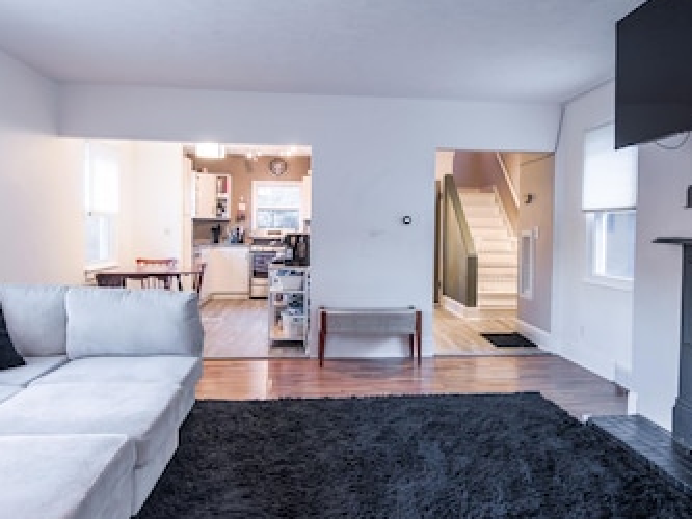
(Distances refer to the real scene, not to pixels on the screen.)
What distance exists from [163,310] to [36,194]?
7.50 ft

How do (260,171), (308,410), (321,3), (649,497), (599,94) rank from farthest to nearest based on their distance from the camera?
(260,171) → (599,94) → (308,410) → (321,3) → (649,497)

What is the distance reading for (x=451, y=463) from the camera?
2.98 m

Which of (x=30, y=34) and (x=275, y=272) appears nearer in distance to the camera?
(x=30, y=34)

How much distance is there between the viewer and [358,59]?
4.30 metres

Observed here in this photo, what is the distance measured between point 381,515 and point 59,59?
4.09 metres

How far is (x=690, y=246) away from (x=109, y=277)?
529cm

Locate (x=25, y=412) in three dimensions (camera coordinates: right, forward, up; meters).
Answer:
(-1.26, 2.42, -0.61)

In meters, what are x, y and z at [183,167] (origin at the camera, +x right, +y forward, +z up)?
(-2.27, 8.45, 1.32)

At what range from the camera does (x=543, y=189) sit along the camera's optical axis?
6004 millimetres

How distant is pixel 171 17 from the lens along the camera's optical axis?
3.57 metres

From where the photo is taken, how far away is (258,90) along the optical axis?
17.6 feet

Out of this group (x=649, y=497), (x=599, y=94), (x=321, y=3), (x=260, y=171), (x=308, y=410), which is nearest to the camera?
(x=649, y=497)

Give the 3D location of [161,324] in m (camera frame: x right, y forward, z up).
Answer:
(-1.04, 3.40, -0.37)

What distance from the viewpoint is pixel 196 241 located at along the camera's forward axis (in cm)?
966

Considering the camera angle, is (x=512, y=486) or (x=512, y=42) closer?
(x=512, y=486)

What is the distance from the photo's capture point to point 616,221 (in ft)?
15.4

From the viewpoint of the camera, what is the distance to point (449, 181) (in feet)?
28.0

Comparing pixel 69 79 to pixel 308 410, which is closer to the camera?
pixel 308 410

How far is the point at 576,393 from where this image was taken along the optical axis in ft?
14.1

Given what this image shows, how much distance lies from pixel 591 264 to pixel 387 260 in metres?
1.88

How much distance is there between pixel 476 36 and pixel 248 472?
9.58 ft

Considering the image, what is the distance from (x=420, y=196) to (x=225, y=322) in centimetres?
321
